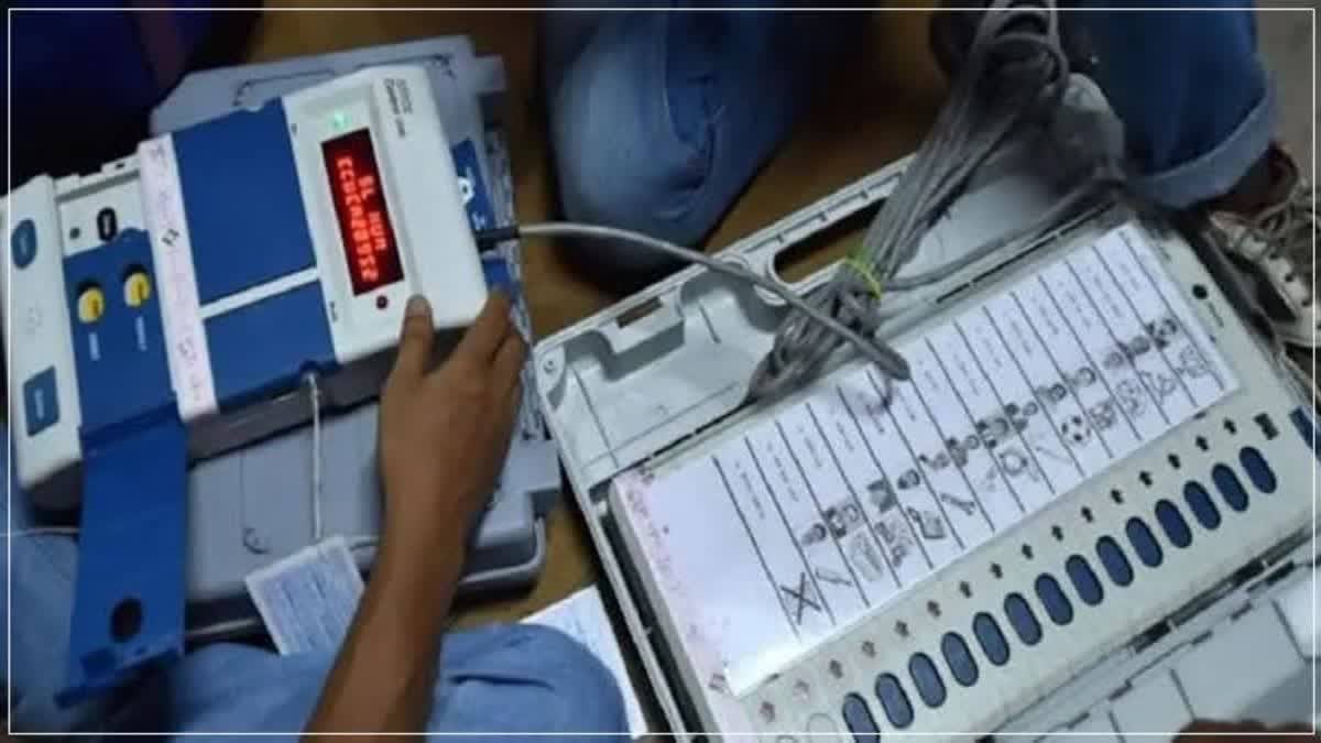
* **the white paper slip at pixel (x=919, y=454)_width:** 0.4 feet.
* **measured depth of the white paper slip at pixel (x=919, y=454):** 5.6 feet.
